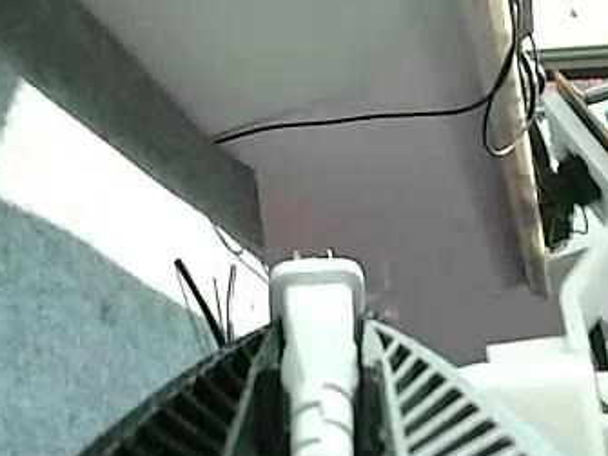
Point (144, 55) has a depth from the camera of 552 millimeters.
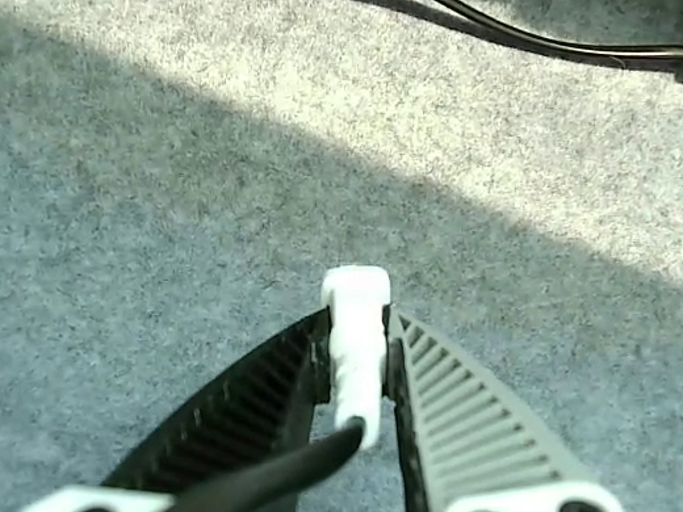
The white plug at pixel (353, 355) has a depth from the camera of 120 millimeters.
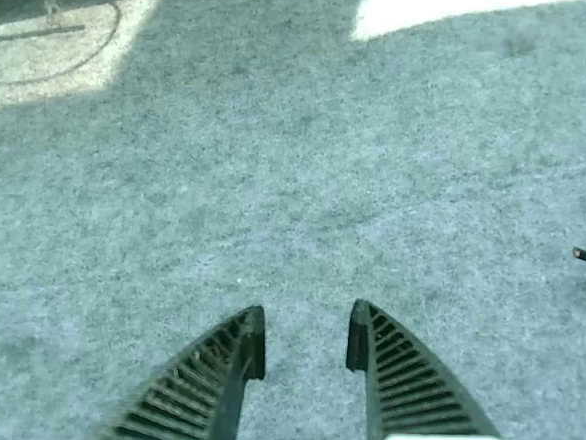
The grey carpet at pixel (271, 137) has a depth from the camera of 237 millimeters.
